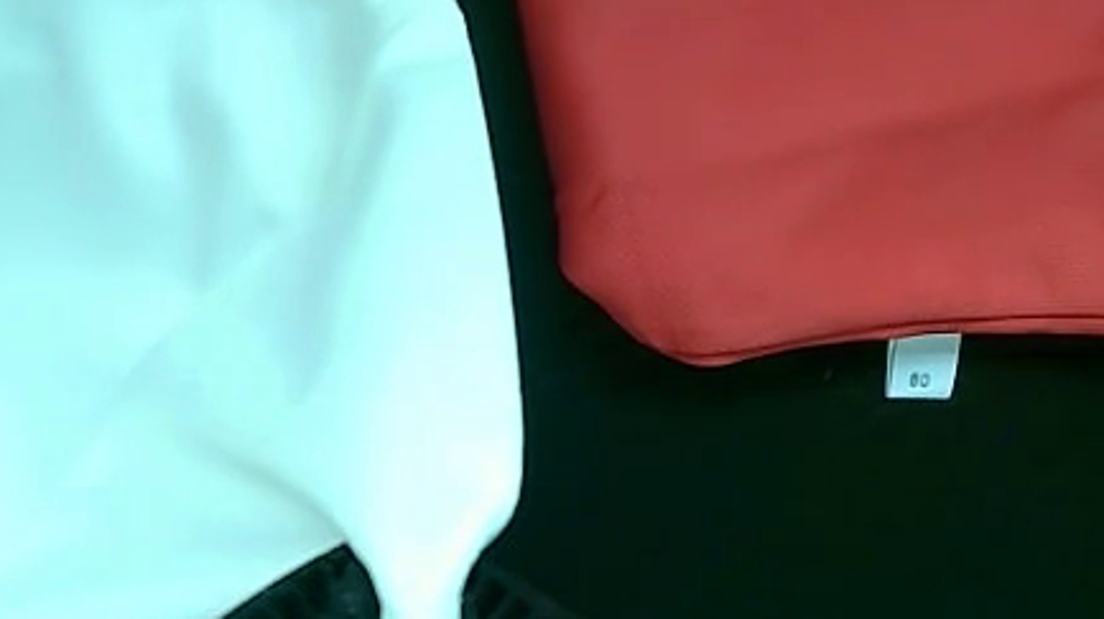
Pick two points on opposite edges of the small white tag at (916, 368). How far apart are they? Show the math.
True size ~ 1.5 cm
Endpoints: (886, 368), (957, 368)
Apparent size = 957 - 886 = 71 px
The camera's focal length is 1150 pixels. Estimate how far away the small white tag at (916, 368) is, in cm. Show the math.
Depth = focal length * true size / apparent size = 1150 * 1.5 / 71 = 24.3 cm
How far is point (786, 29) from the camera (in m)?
0.215
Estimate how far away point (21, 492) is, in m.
0.198
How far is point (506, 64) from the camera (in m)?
0.237
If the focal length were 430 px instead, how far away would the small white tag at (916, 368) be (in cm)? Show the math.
Depth = focal length * true size / apparent size = 430 * 1.5 / 71 = 9.1 cm
